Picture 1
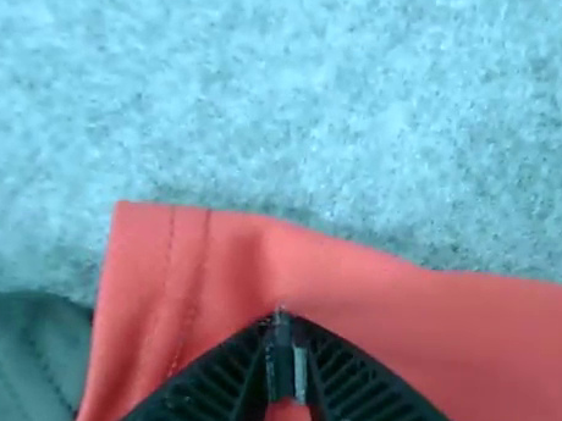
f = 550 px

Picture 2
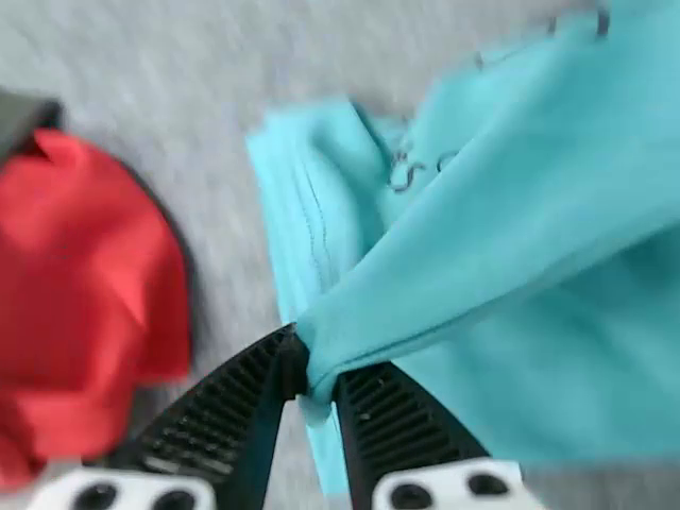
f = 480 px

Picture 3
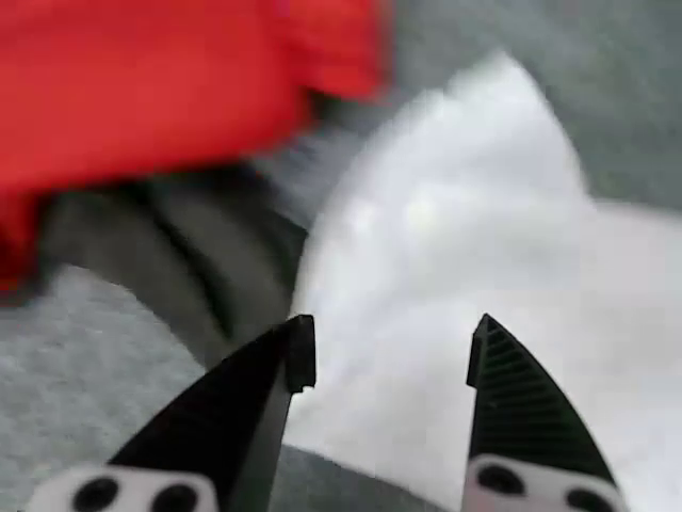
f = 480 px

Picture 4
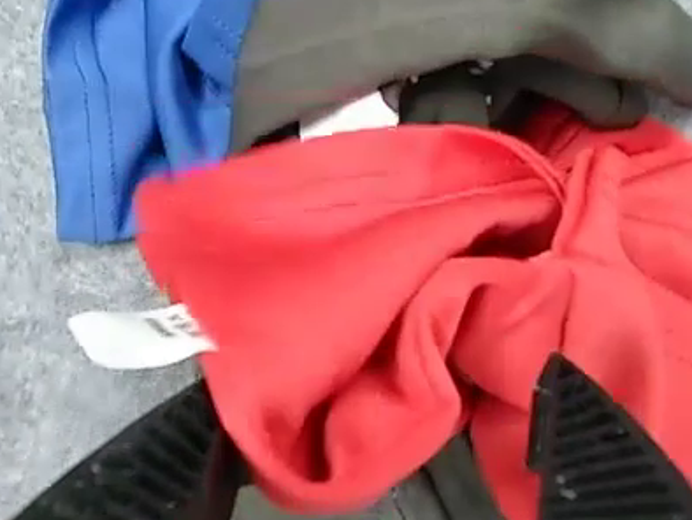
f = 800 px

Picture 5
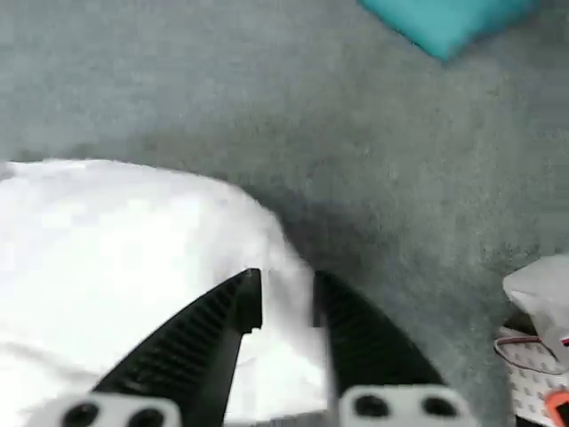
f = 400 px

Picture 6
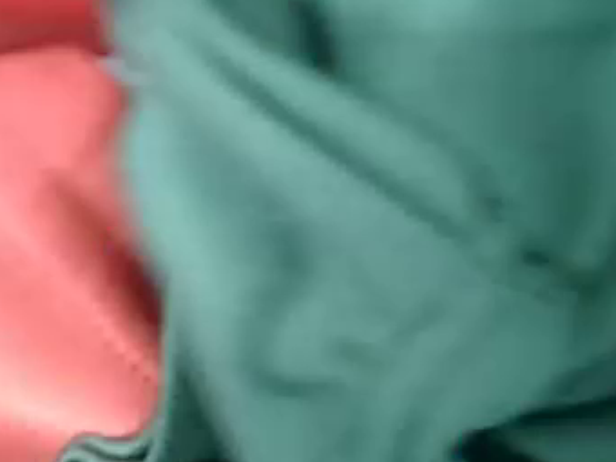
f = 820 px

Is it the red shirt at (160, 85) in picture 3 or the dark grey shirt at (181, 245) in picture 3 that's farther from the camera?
the dark grey shirt
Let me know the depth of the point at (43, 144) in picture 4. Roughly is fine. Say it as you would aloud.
twenty-five centimetres
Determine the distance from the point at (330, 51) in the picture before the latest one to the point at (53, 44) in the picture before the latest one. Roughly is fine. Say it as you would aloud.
twenty-three centimetres
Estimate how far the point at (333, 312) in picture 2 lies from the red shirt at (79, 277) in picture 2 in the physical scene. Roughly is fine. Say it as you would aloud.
eleven centimetres
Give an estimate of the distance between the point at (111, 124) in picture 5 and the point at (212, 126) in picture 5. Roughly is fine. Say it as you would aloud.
eight centimetres
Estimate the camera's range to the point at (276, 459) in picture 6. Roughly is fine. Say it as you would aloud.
twelve centimetres
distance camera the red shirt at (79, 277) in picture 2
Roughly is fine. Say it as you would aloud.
eighteen centimetres
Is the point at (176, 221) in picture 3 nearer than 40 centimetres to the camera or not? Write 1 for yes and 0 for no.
1
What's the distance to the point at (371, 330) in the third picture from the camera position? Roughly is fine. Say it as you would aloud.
twenty centimetres
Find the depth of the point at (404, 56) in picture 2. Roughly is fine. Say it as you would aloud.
twenty centimetres
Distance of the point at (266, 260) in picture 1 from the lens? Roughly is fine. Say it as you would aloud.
twelve centimetres
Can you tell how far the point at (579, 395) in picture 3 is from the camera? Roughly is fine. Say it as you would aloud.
twenty-two centimetres
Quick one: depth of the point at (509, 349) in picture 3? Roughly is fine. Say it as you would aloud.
eleven centimetres
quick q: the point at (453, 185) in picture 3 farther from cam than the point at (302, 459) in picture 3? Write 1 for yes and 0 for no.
0
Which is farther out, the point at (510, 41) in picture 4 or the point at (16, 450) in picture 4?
the point at (16, 450) in picture 4
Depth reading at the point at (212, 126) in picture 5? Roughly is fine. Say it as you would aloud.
thirty-two centimetres
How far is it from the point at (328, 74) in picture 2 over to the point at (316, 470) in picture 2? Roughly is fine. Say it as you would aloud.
sixteen centimetres
